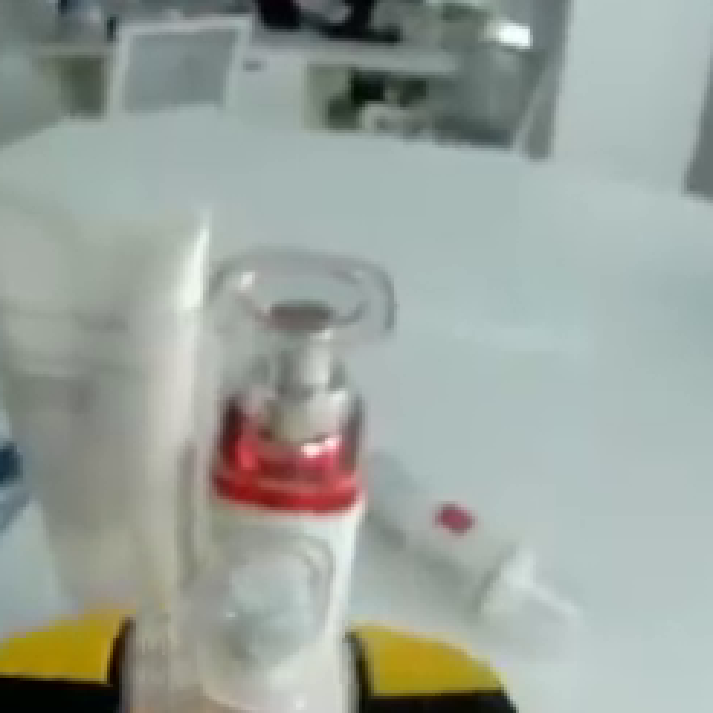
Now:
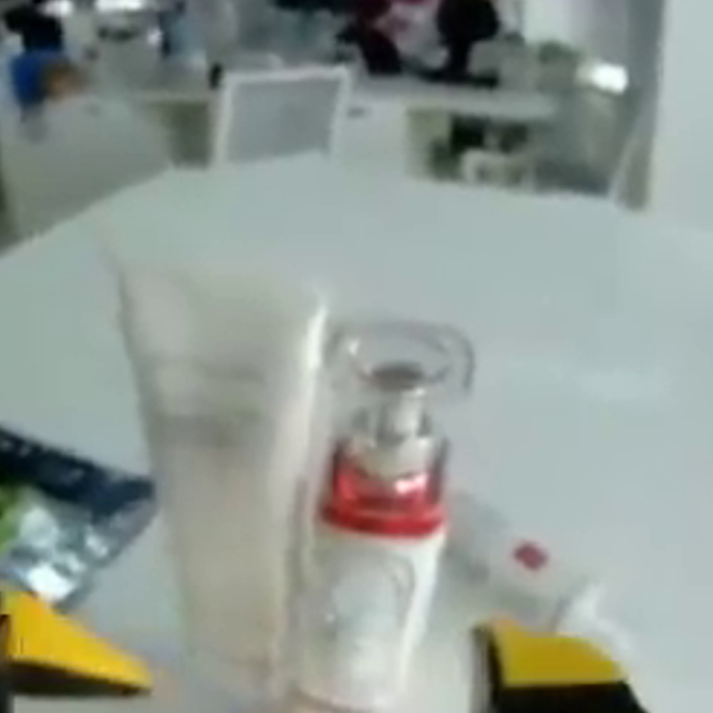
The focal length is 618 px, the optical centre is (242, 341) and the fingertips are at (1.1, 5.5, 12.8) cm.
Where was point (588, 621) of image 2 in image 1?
[522, 590]
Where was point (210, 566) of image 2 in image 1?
[86, 547]
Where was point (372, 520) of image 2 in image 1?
[277, 493]
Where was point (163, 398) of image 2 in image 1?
[21, 354]
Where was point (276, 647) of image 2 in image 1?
[173, 636]
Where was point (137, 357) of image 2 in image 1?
out of view
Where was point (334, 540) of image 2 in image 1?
[232, 515]
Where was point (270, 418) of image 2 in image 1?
[141, 372]
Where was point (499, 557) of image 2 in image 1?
[419, 522]
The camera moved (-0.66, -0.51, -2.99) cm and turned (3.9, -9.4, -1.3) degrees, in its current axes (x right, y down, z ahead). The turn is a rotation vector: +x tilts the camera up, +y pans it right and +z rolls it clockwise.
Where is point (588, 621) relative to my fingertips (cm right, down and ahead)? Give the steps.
Same point in image 1: (522, 590)
Lens distortion: too large to triangulate
Depth by eye ≈ 21.8 cm
Right of the camera ≈ 15.1 cm
Down from the camera ≈ 12.2 cm
Offset = (right, down, depth) - fingertips = (15.1, 12.2, 21.8) - (1.1, 5.5, 12.8) = (14.0, 6.7, 9.0) cm
Between the fingers? no
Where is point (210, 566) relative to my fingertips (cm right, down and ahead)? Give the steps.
Same point in image 1: (86, 547)
Lens distortion: too large to triangulate
Depth by eye ≈ 19.3 cm
Right of the camera ≈ -1.1 cm
Down from the camera ≈ 7.4 cm
Offset = (right, down, depth) - fingertips = (-1.1, 7.4, 19.3) - (1.1, 5.5, 12.8) = (-2.2, 1.9, 6.5) cm
Between the fingers? no
